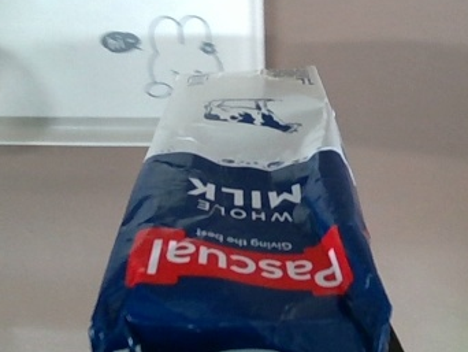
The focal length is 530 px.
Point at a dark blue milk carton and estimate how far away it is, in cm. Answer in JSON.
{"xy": [240, 333], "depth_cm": 11.3}
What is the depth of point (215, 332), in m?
0.113
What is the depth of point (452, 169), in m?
0.428
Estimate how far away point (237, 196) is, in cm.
16.6
